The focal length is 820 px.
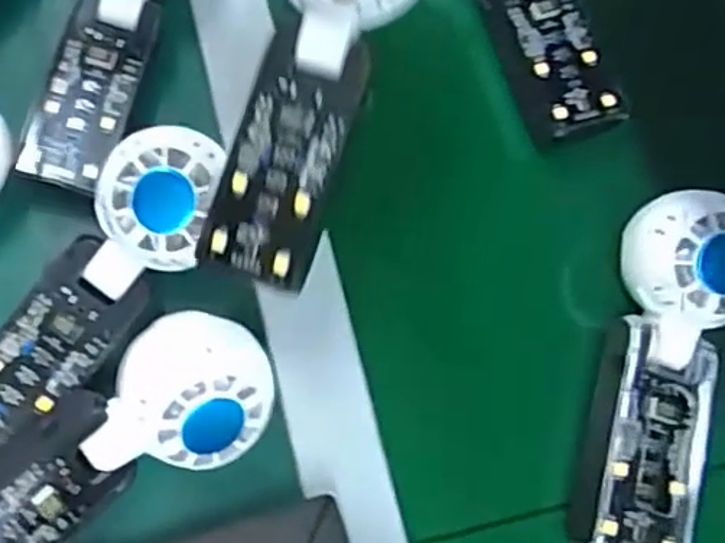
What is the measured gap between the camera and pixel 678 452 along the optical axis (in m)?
0.399

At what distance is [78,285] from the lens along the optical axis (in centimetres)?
35.5

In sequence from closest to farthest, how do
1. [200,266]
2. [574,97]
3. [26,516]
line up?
[26,516]
[200,266]
[574,97]

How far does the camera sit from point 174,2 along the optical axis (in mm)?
404

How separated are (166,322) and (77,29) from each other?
0.155m

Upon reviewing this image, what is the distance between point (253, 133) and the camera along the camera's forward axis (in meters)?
0.325

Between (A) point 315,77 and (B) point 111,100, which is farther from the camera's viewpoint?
(B) point 111,100

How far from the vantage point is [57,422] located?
0.322 m

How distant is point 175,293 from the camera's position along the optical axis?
362mm

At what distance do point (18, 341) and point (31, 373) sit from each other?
0.015 meters

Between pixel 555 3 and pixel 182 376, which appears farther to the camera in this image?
pixel 555 3

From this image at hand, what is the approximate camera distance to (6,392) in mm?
338

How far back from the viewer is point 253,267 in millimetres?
323

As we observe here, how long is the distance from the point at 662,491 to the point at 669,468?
0.011 metres

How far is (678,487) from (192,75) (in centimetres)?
30.7

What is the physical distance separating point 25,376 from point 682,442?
11.57 inches

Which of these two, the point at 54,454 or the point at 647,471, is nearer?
the point at 54,454

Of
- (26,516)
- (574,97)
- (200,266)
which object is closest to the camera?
(26,516)

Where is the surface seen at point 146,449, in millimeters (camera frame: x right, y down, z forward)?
(-88, 73, 332)

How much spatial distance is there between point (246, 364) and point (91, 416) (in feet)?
0.218

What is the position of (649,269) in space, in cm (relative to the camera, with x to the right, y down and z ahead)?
(12.8, -0.2, 39.4)

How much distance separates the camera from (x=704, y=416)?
408 mm

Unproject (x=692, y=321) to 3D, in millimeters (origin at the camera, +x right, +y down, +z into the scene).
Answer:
(147, 21, 398)
